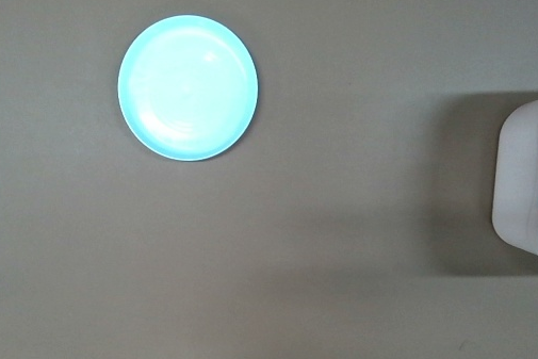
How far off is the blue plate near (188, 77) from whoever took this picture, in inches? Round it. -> 22in
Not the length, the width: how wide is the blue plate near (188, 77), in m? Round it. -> 0.19m
